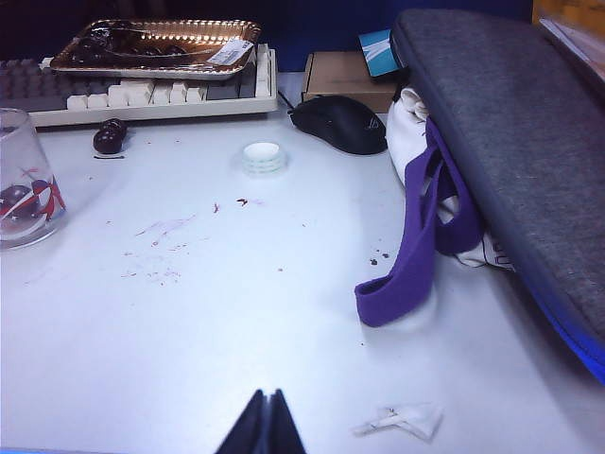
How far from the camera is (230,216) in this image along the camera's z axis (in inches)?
14.59

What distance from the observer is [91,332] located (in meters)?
0.276

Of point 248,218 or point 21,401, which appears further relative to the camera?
point 248,218

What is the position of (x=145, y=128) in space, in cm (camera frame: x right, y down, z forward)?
(-19.7, -11.8, 52.3)

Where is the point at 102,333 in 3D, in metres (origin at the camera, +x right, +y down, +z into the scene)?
(-0.130, 0.068, 0.274)

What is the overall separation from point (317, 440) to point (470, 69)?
0.308m

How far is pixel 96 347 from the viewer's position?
266 mm

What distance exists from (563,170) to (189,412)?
0.261 metres

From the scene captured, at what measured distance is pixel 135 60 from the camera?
0.518 meters

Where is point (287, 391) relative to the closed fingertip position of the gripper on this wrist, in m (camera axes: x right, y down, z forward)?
(-0.002, 0.053, 0.140)

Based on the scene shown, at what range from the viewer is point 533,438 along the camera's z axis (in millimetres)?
209

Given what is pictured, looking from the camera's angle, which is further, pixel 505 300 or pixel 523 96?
pixel 523 96

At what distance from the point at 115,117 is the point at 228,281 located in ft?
1.025

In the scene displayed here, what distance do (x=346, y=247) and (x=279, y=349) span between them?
104mm

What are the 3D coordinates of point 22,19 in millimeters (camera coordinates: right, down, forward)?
(-425, -307, 637)

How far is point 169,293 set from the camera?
0.300 meters

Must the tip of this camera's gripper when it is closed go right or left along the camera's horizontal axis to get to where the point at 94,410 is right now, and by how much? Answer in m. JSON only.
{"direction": "left", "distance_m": 0.106}

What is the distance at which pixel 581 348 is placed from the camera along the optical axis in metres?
0.198

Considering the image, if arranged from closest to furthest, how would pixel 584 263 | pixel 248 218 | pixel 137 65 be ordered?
pixel 584 263 < pixel 248 218 < pixel 137 65

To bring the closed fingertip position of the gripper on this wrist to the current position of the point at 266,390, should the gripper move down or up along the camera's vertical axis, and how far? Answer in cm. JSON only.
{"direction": "down", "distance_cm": 5.3}

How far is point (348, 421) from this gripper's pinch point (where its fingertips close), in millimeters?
143

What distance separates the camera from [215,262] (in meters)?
0.324

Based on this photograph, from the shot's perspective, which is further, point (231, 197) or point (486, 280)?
point (231, 197)

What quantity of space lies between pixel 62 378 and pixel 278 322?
0.128 meters

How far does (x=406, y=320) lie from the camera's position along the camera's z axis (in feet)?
0.889

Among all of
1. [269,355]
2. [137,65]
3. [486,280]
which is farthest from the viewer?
[137,65]

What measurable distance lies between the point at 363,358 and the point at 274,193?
0.192 metres
